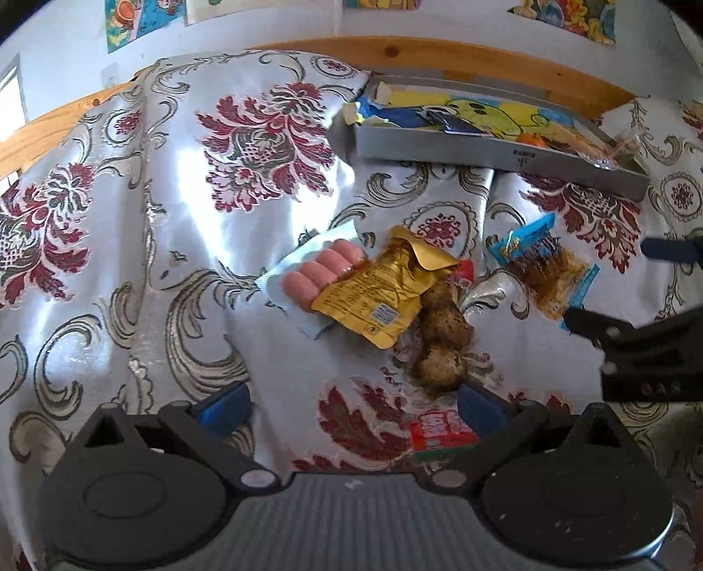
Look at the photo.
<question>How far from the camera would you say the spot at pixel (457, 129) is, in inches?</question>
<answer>about 10.6 in</answer>
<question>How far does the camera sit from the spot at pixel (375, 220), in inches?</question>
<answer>about 11.1 in</answer>
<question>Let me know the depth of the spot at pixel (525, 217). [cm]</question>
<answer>about 25.2 cm</answer>
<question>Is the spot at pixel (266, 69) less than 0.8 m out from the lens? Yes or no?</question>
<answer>yes</answer>
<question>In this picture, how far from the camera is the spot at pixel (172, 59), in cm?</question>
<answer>about 29.8 cm</answer>
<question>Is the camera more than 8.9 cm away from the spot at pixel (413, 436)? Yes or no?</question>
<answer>yes</answer>
